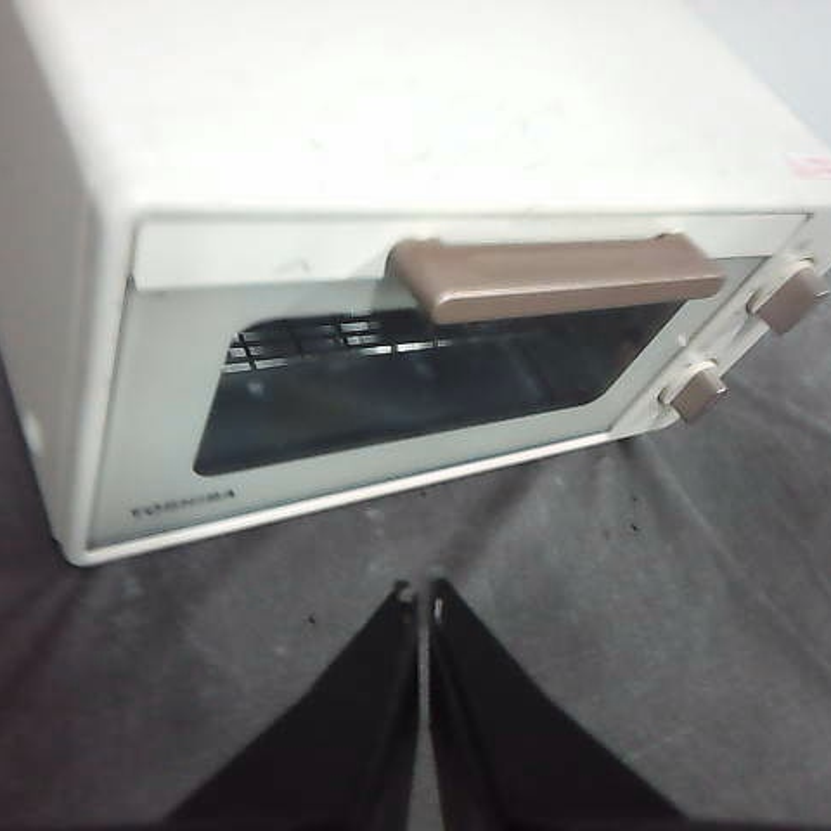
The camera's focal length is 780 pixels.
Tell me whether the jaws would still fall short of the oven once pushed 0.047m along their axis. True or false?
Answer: true
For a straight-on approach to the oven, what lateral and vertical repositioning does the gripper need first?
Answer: 0.002m right and 0.034m up
